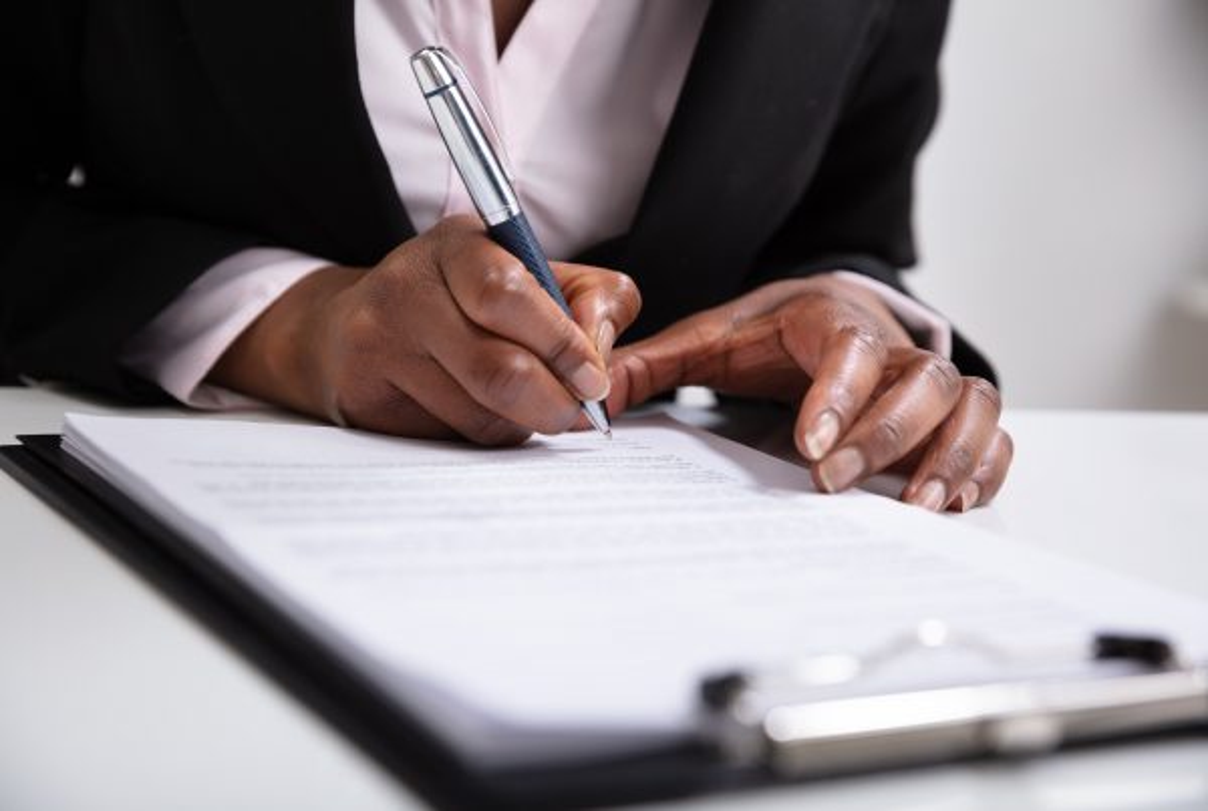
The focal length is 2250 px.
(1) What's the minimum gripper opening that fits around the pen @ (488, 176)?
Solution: 1.2 centimeters.
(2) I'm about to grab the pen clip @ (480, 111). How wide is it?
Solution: 0.4 centimeters.
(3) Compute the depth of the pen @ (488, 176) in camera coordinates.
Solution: 67.6 centimeters.
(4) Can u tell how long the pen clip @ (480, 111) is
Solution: 4.7 centimeters.
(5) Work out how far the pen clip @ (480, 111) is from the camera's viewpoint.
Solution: 68.3 centimeters.
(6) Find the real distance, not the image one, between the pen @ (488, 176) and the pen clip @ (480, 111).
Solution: 2.2 centimeters.
